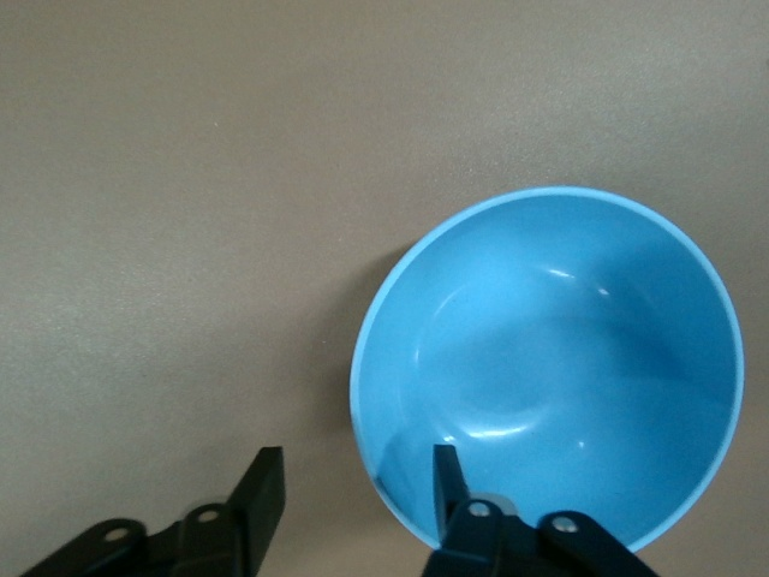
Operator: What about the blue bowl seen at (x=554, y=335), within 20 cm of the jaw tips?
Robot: yep
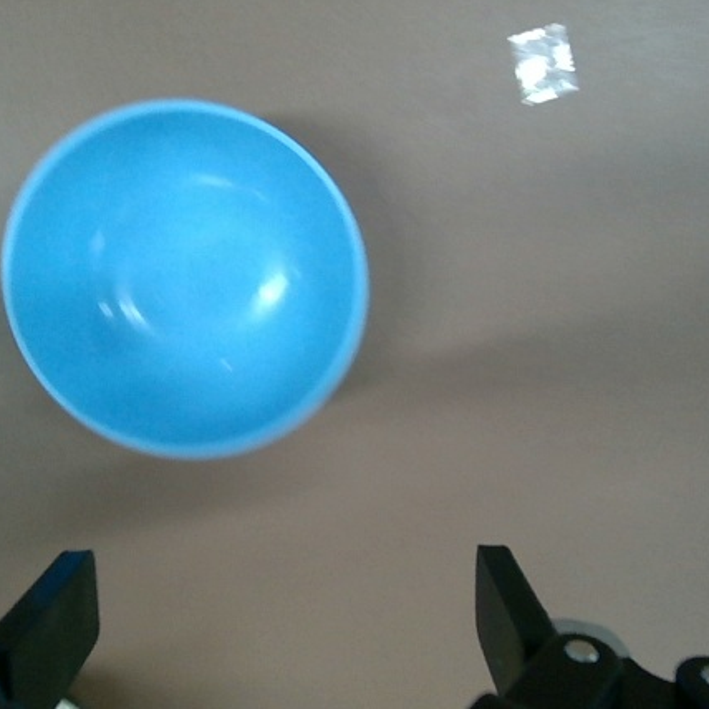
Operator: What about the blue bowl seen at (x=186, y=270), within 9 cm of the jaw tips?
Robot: nope
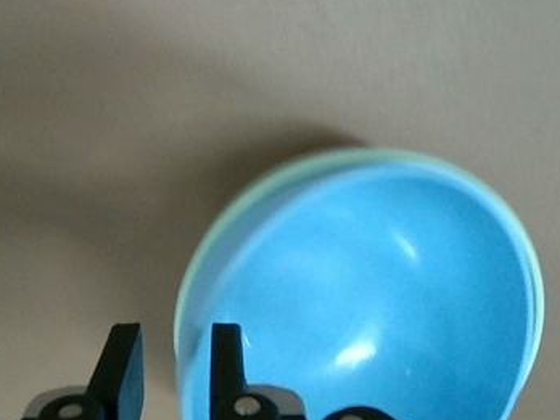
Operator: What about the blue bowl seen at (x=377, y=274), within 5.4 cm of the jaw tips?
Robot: nope
